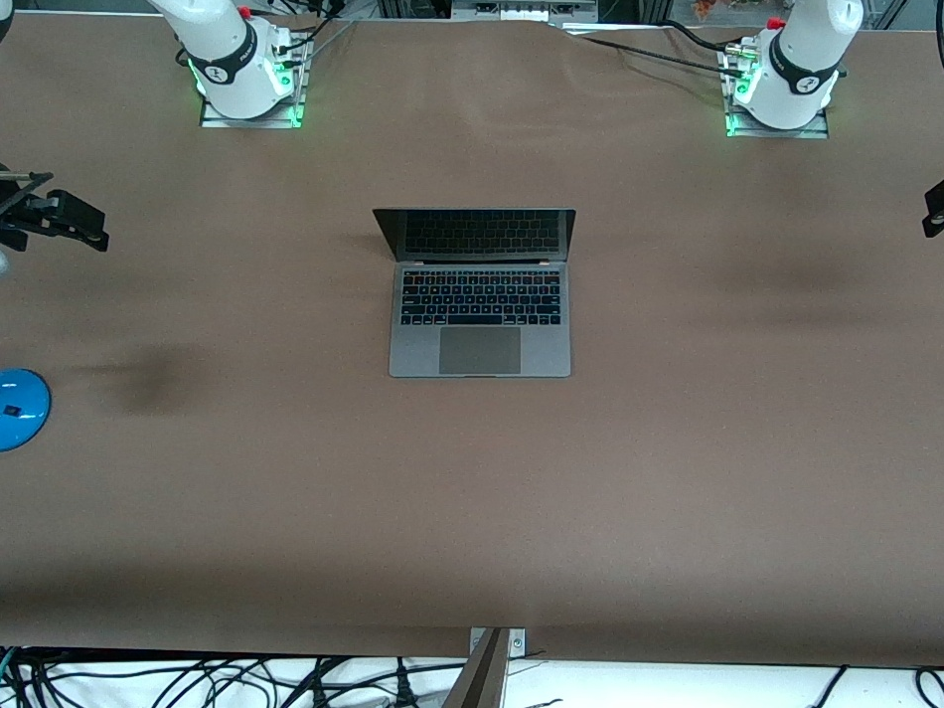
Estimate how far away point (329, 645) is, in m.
0.96
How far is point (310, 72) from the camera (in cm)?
129.1
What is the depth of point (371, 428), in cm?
106.3
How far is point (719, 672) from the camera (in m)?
0.95
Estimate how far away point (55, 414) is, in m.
1.07
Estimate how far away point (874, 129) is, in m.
1.25
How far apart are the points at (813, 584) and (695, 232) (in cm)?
61.6
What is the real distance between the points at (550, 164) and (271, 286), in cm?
55.3
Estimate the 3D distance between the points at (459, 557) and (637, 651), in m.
0.30
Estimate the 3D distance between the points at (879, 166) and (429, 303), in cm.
88.2
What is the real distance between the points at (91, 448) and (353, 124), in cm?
73.2
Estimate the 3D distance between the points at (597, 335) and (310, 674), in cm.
68.5
